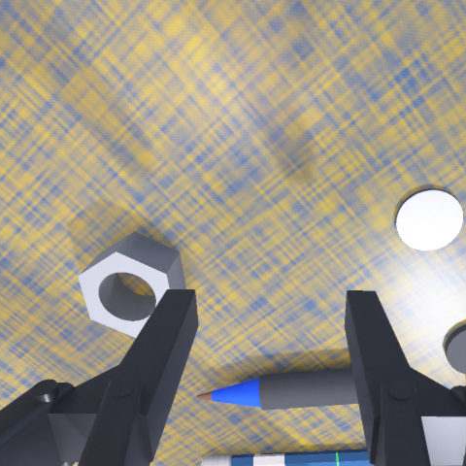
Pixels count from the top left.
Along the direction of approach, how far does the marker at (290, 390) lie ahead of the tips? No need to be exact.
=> about 3 centimeters
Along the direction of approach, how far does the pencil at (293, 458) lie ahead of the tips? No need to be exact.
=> about 4 centimeters
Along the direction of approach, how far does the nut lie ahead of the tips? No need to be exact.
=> about 4 centimeters
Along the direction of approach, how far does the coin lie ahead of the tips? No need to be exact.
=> about 4 centimeters
